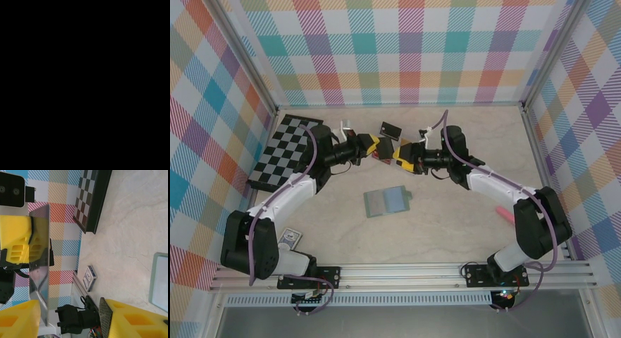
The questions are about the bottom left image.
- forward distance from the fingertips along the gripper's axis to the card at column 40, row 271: 24 millimetres
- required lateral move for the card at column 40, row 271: left
